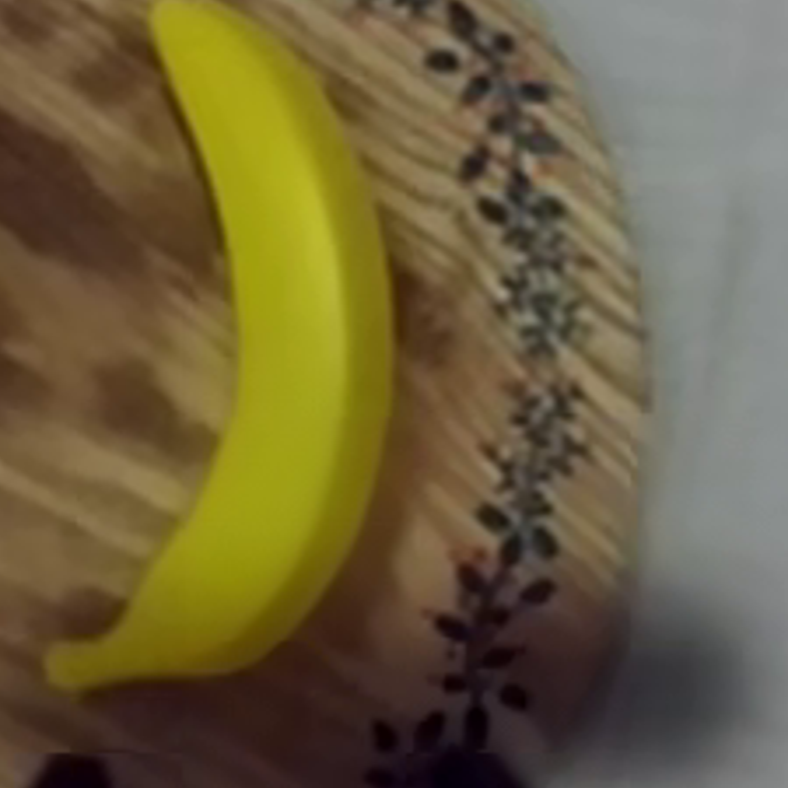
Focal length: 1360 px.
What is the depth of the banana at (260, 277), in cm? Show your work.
Real size ≈ 13.8 cm
Edges: (196, 673), (296, 58)
Apparent size = √((296 − 196)² + (673 − 58)²) = 623 px
Distance = focal length × real size ÷ apparent size = 1360 × 13.8 ÷ 623 = 30.1 cm
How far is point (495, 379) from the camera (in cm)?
29.6
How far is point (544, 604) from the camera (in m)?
0.294
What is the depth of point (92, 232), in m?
0.321
